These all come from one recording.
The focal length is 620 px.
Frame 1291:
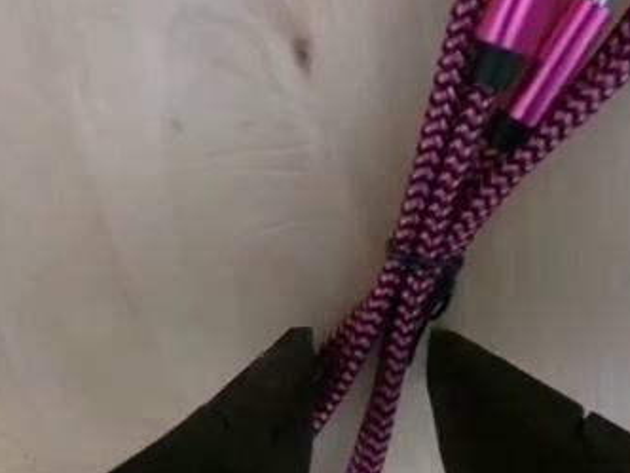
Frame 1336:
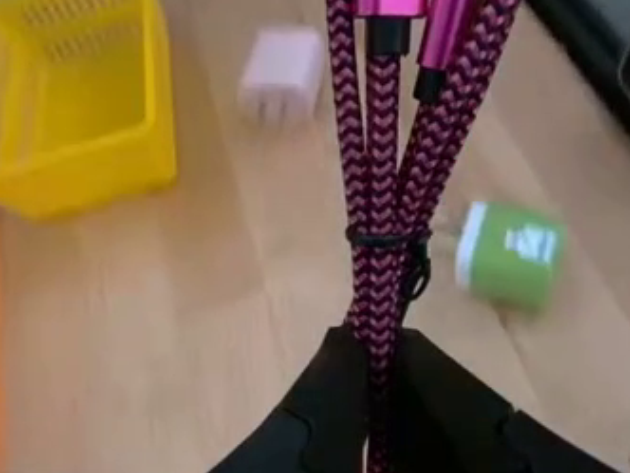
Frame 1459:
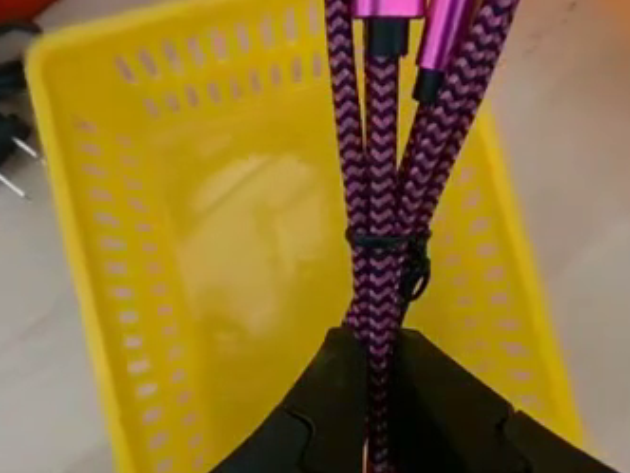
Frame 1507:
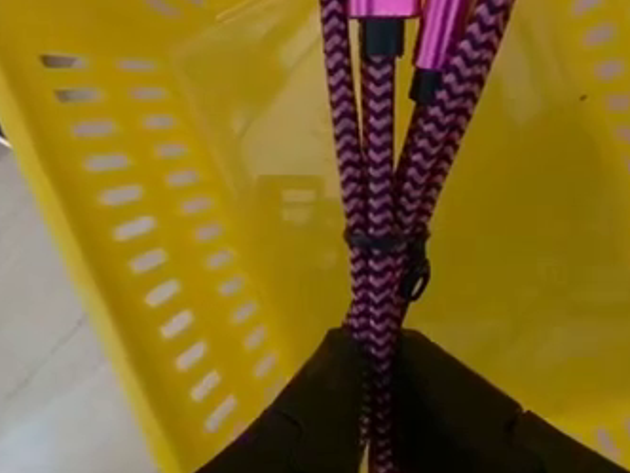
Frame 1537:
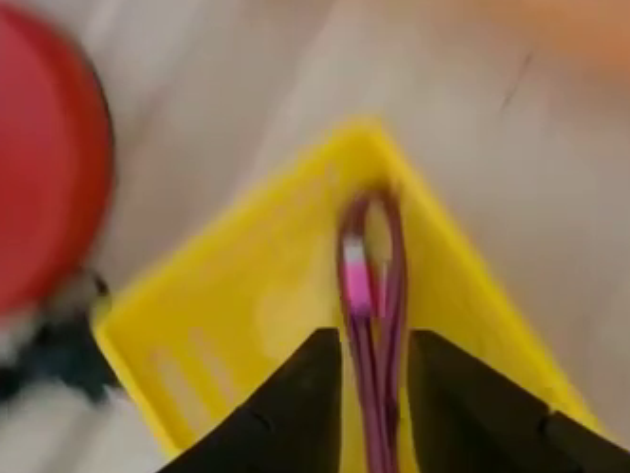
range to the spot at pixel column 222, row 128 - 24.4cm
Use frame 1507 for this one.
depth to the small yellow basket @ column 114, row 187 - 11.6cm
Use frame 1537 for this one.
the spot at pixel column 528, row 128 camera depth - 21.9cm
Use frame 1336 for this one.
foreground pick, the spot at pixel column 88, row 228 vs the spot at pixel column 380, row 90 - the spot at pixel column 380, row 90
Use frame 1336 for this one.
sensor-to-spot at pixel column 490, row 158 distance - 31.2cm
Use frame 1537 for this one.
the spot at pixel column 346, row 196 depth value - 18.9cm
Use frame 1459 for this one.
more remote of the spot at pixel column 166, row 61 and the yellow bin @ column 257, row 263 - the yellow bin @ column 257, row 263
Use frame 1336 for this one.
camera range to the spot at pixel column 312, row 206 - 31.8cm
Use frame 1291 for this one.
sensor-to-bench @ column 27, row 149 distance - 9.8cm
